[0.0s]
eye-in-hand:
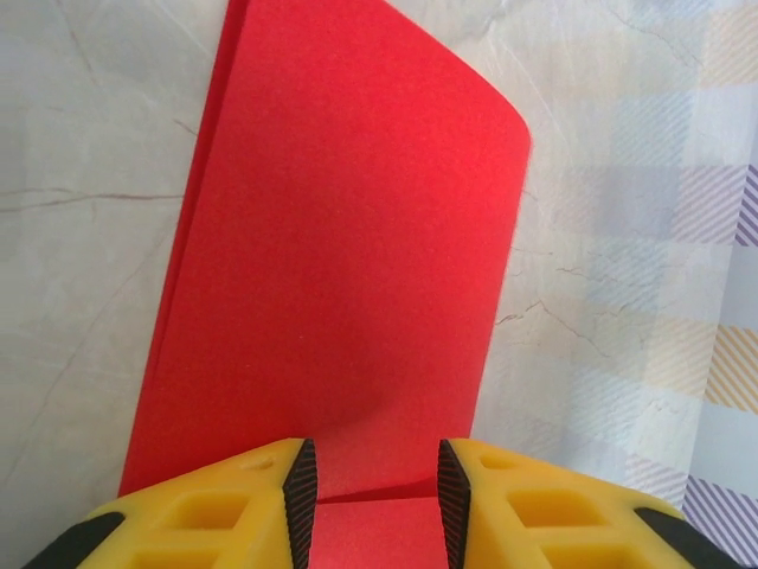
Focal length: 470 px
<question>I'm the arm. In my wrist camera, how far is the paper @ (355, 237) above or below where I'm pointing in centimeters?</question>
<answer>up 3.9cm</answer>
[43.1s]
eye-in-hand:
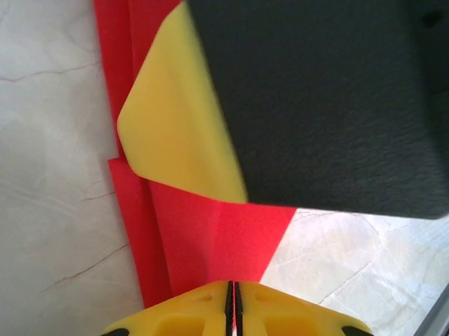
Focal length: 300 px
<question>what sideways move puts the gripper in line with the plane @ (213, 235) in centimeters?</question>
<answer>left 0.7cm</answer>
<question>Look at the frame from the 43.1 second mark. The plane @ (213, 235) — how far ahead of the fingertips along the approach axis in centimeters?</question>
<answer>1.7cm</answer>
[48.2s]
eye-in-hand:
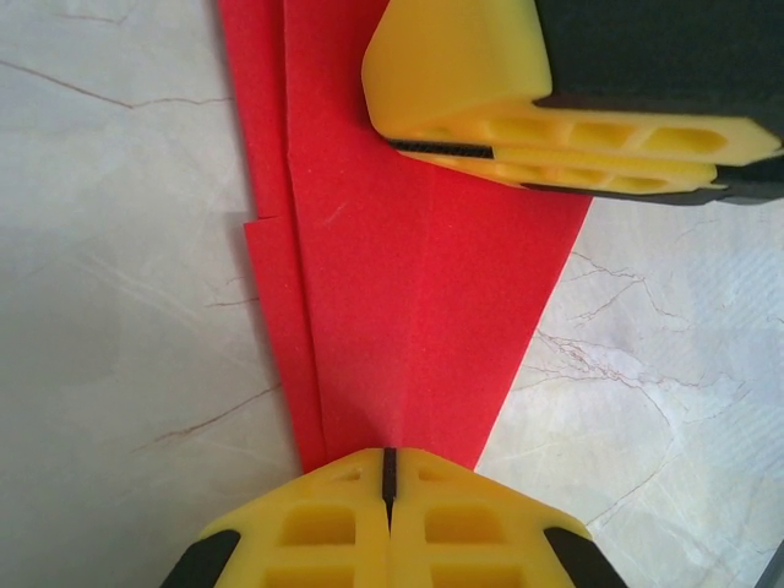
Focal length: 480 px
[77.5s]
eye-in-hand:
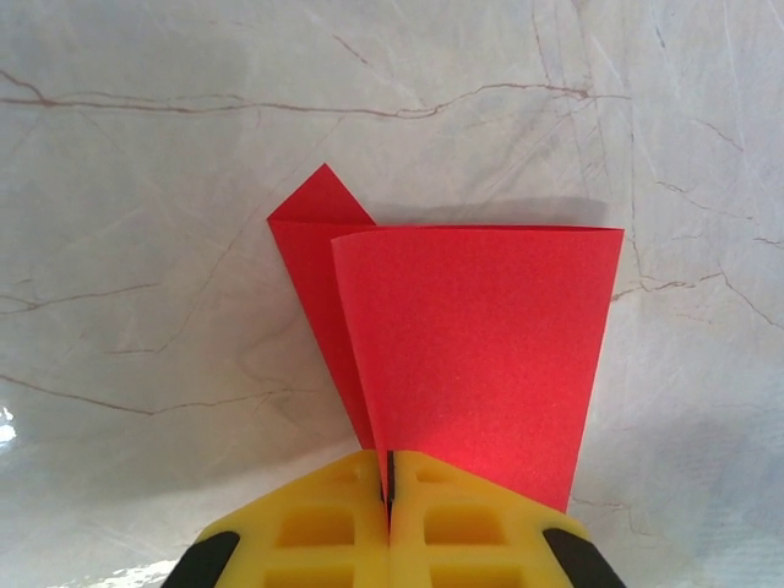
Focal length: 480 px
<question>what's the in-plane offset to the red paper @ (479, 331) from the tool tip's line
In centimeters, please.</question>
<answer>right 2.0cm, up 1.8cm</answer>
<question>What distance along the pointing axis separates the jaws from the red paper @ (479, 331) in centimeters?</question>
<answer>2.5cm</answer>
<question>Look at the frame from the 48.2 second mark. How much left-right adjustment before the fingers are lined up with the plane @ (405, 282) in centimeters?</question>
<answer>right 0.3cm</answer>
